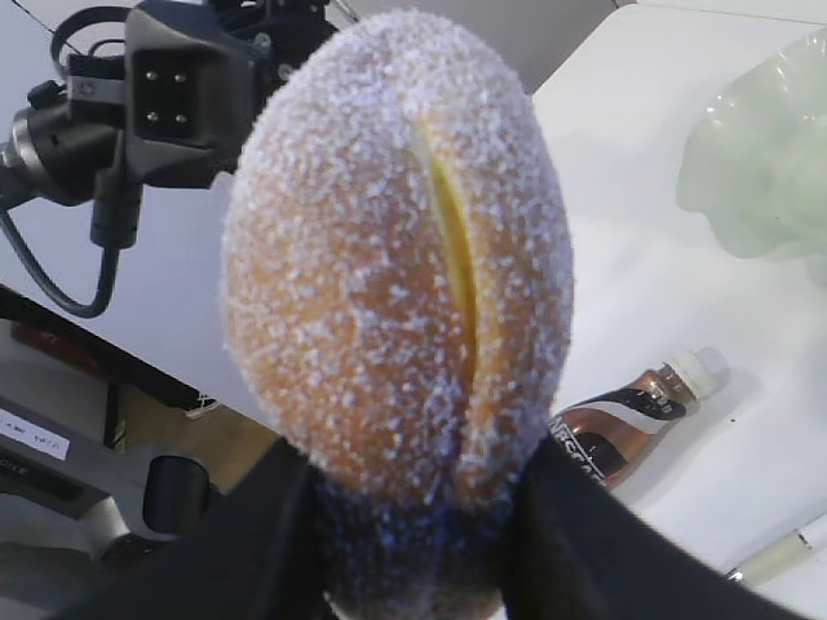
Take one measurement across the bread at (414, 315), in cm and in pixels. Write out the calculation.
True size: about 4.9 cm
Edge pixels: (224, 315), (569, 315)
Size in pixels = 569 - 224 = 345 px
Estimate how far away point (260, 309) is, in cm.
8.6
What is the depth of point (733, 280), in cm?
48.4
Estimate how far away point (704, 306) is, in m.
0.488
